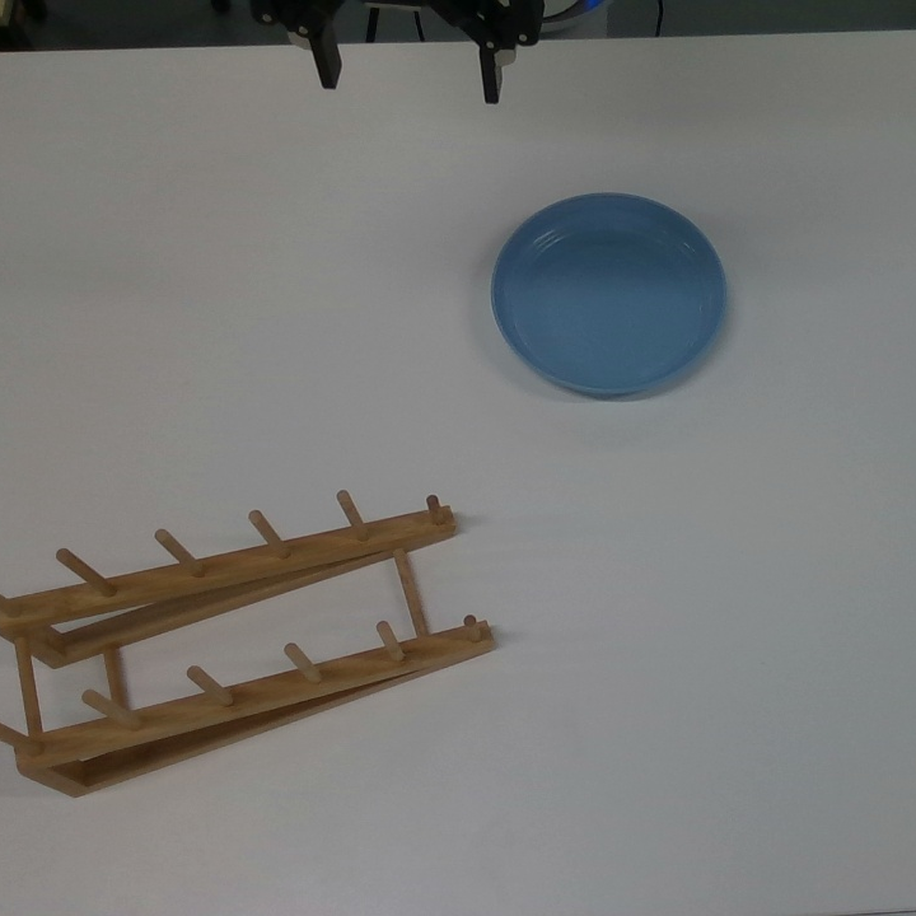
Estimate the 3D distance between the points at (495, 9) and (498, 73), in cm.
3.4
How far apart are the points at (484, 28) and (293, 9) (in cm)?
10.4
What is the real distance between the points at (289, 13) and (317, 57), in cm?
2.7
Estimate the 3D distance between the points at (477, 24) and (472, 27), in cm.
0.3
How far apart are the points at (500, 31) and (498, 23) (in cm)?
0.4
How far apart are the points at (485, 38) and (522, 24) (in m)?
0.023
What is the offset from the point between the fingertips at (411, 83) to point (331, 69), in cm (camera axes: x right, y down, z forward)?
-4.4, -0.5, -1.0
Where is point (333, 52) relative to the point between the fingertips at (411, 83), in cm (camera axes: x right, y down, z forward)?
-4.2, -1.4, -0.9
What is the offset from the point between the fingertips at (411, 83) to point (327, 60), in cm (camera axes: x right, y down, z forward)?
-4.4, -0.7, -1.8
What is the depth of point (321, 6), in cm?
58.9
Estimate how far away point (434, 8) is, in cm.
58.4
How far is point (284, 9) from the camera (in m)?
0.605
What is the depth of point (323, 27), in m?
0.622
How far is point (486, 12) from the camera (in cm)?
61.2
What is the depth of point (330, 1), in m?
0.586
